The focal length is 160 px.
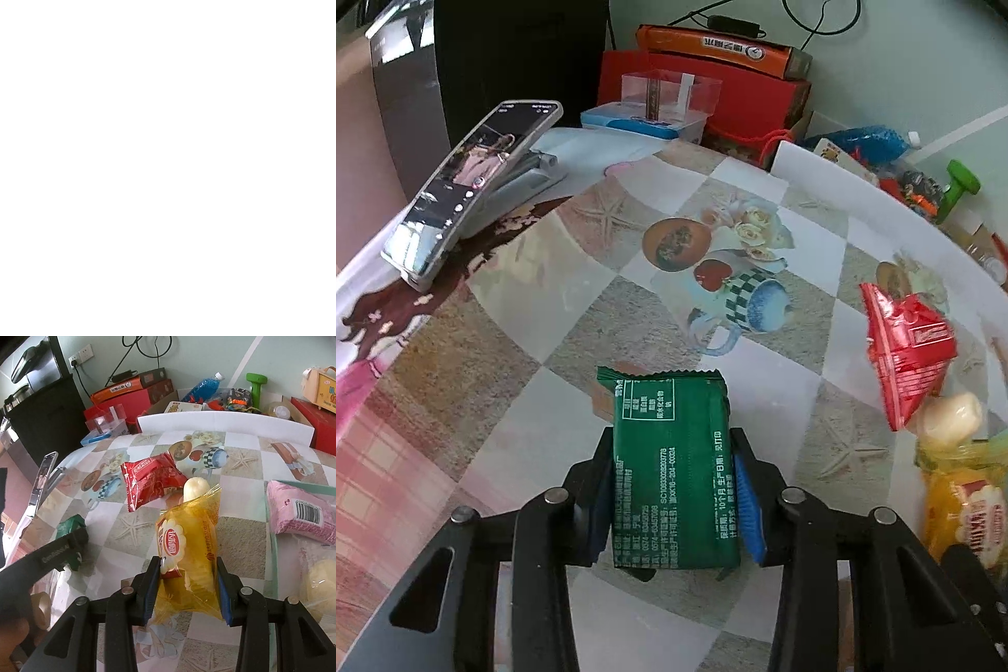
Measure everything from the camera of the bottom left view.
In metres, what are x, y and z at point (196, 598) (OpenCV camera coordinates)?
(0.017, 0.059, 0.088)

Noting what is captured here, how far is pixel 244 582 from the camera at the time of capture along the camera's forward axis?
12.3 centimetres

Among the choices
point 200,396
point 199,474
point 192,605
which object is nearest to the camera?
point 192,605

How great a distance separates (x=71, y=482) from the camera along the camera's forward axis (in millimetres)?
286

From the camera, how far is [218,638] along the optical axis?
0.096 meters

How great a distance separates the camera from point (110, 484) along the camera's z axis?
0.258 metres

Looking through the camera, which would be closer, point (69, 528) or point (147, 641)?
point (147, 641)

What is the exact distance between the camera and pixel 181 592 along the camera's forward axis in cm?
9.1

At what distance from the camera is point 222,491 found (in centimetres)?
19.5

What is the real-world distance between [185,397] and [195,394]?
51 mm

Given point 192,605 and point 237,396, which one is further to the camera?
point 237,396

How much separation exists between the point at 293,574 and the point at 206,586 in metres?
0.100

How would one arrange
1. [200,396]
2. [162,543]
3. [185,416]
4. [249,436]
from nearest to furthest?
1. [162,543]
2. [249,436]
3. [185,416]
4. [200,396]

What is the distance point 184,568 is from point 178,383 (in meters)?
0.664

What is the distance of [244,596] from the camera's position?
2.48 inches

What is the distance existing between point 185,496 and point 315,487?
0.165 meters

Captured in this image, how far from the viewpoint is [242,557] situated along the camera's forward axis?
13.9 centimetres

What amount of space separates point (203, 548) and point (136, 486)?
0.110m

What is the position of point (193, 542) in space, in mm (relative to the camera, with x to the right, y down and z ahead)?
(17, 26, 104)

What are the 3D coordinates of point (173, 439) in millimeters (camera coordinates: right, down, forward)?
(8, -121, 284)

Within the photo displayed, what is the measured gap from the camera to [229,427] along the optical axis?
289 mm

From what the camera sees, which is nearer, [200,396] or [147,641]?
[147,641]

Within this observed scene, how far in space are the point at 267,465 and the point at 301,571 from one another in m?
0.159
